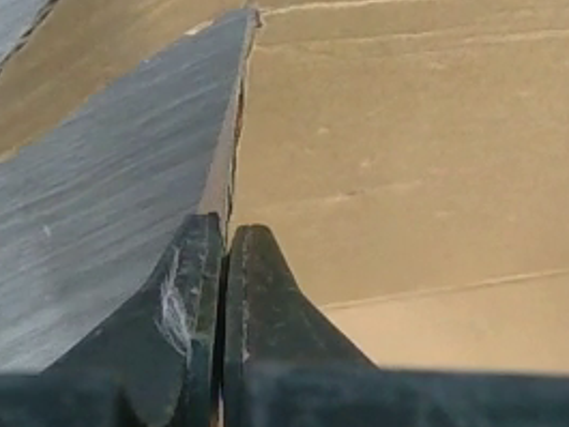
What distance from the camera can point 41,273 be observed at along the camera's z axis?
0.360 meters

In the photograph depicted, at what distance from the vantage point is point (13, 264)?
0.358m

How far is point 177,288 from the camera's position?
0.354 ft

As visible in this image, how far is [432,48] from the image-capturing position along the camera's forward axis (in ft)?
0.538

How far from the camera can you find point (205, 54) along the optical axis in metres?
0.383

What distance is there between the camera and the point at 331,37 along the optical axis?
15.2 centimetres

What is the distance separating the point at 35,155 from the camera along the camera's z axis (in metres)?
0.363

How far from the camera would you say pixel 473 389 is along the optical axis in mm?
36

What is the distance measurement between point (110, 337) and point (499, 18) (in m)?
0.102

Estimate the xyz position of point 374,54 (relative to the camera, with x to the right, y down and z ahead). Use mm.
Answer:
(17, -31, 162)

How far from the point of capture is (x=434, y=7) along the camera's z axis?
15.0 centimetres

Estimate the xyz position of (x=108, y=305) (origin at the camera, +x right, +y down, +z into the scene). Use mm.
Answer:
(-76, 40, 366)

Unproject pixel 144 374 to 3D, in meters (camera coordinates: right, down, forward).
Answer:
(-0.013, 0.015, 0.081)
